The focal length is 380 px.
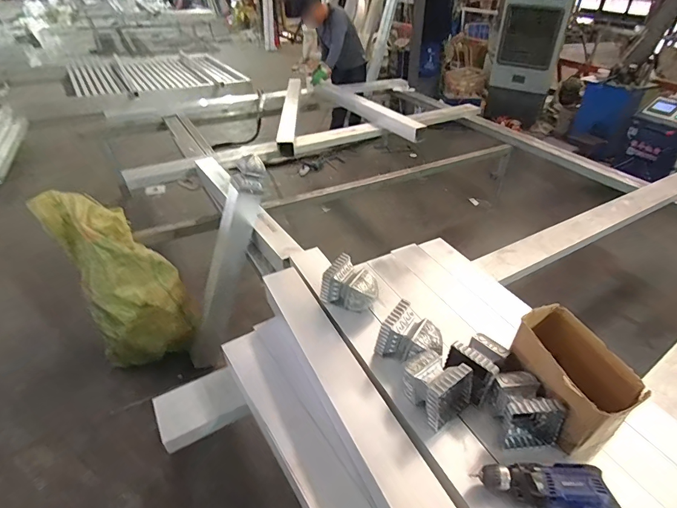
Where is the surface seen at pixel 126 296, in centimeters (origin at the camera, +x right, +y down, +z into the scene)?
(-80.6, 17.1, 157.2)

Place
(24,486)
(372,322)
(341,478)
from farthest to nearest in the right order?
(24,486) → (372,322) → (341,478)

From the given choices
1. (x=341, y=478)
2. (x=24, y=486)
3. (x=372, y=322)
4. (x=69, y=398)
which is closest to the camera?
(x=341, y=478)

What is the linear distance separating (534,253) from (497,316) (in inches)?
27.06

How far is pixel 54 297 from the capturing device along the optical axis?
218.0cm

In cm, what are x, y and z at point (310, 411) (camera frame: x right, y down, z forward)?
(-6.1, 37.6, 90.1)

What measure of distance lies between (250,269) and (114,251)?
48.8 centimetres

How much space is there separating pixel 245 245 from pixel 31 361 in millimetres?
1169

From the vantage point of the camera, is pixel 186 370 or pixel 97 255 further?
pixel 186 370

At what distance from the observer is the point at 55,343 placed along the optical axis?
198.3 cm

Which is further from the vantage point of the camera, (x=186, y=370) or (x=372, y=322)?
(x=186, y=370)

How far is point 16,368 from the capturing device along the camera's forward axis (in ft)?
6.105

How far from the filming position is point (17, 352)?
6.338 feet

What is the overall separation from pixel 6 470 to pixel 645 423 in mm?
2015

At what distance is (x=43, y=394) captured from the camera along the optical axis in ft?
5.716

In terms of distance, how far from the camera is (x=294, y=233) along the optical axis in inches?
112.61

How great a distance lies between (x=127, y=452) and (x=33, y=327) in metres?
0.951

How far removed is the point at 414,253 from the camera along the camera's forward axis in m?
1.217

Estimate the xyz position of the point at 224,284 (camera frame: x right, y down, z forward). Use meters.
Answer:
(-0.481, 0.138, 1.712)

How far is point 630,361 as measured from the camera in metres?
1.875

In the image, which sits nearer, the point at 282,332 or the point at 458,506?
the point at 458,506

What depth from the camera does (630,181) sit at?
2057 mm

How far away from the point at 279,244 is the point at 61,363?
122.7 centimetres
